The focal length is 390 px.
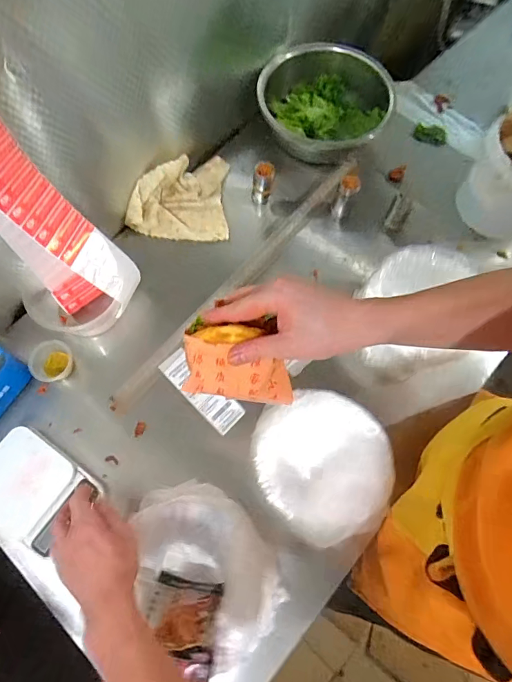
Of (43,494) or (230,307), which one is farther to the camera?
(43,494)

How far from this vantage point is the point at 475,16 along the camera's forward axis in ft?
3.591

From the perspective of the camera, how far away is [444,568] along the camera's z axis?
437 millimetres

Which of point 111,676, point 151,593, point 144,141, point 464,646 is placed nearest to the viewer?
point 111,676

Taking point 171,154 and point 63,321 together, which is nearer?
point 63,321

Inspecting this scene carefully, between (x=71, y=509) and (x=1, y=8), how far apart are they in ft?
1.794

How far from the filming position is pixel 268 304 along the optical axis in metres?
0.363

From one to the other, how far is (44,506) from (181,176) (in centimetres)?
63.5

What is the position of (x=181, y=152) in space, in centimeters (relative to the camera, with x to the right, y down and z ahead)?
(-15.3, -37.5, 78.1)

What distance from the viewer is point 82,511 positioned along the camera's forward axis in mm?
442

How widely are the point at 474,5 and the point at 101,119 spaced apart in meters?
1.030

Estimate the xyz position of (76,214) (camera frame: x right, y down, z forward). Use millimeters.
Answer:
(-270, -187, 568)

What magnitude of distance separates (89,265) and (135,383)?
0.213 meters

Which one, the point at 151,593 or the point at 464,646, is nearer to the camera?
the point at 464,646

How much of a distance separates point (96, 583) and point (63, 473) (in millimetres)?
242

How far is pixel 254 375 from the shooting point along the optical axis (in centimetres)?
42.3

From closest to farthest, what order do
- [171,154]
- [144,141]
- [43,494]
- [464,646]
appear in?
1. [464,646]
2. [43,494]
3. [144,141]
4. [171,154]

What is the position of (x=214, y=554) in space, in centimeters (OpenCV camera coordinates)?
(-6.1, 29.8, 54.0)

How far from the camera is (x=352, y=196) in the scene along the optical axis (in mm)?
730

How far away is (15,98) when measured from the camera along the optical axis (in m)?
0.462

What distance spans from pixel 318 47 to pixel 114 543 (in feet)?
2.898

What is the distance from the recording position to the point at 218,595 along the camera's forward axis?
0.507 metres

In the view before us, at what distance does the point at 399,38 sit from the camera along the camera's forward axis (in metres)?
1.032
